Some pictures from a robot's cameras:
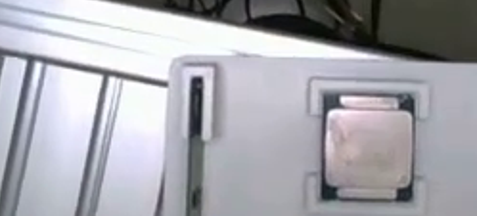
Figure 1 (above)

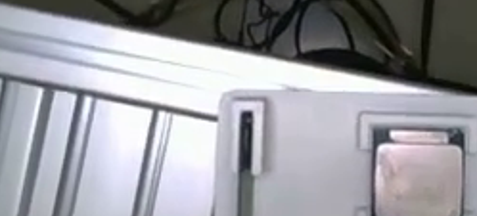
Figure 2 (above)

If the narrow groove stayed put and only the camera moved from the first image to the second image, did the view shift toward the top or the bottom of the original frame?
the top
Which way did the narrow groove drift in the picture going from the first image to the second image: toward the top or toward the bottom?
toward the bottom
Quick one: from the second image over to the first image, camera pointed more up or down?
down
